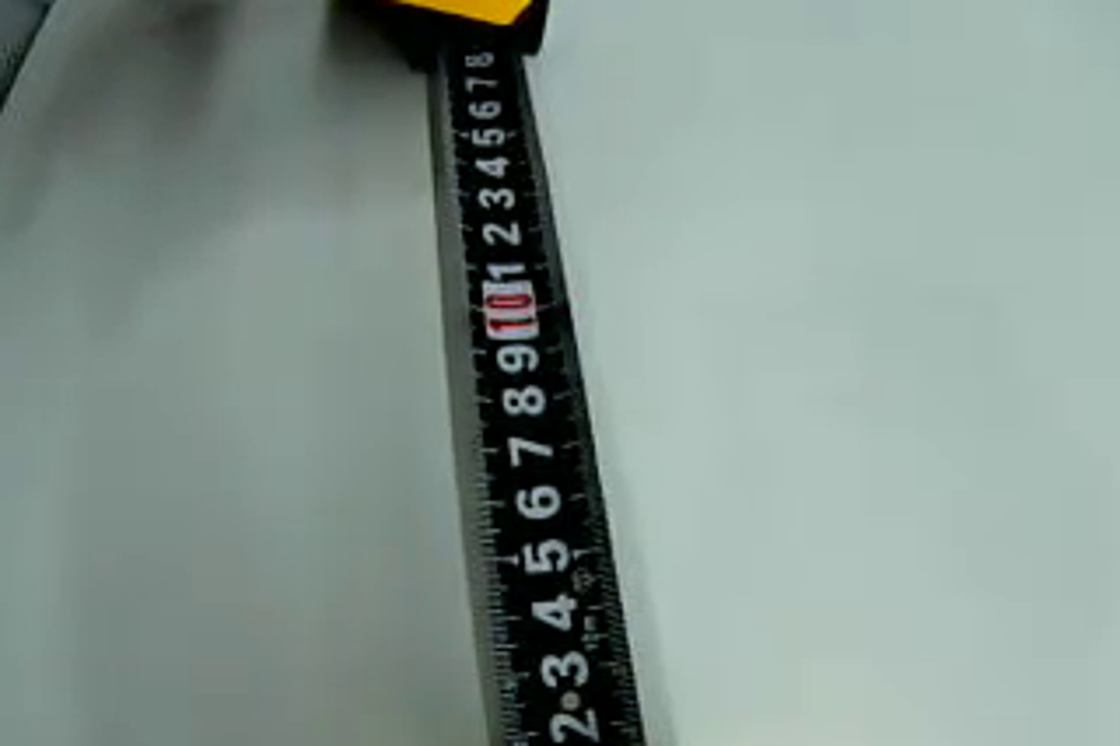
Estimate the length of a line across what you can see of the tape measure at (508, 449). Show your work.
True span ≈ 2.3 cm
Opposite edges: (462, 457), (590, 436)
Apparent span = √((590 - 462)² + (457 - 436)²) = 130 px
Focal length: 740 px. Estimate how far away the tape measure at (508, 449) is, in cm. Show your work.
Depth = focal length × true span / apparent span = 740 × 2.3 / 130 = 13.1 cm
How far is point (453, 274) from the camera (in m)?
0.15
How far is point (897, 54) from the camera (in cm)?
19.4
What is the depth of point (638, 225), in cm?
17.0
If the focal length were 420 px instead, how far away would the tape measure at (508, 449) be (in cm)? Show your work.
Depth = focal length × true span / apparent span = 420 × 2.3 / 130 = 7.4 cm
